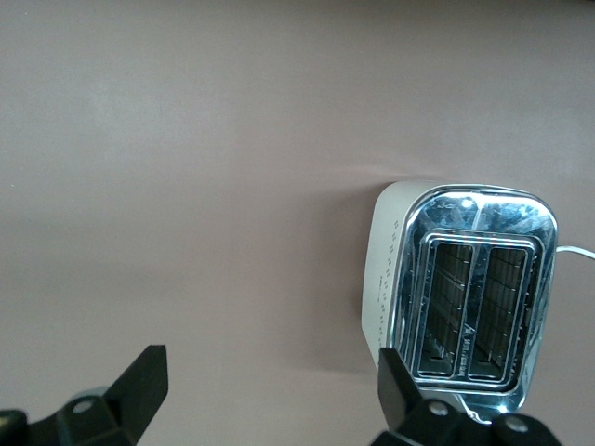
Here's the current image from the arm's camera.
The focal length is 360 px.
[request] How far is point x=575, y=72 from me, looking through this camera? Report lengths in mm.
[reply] ~490 millimeters
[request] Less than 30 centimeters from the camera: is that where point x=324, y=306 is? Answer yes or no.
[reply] no
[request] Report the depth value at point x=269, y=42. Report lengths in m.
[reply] ~0.486 meters
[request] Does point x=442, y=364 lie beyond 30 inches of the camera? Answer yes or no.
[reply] no
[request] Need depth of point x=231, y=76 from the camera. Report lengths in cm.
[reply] ~49.3 centimeters
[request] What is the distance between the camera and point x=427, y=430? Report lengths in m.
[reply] ~0.095 meters
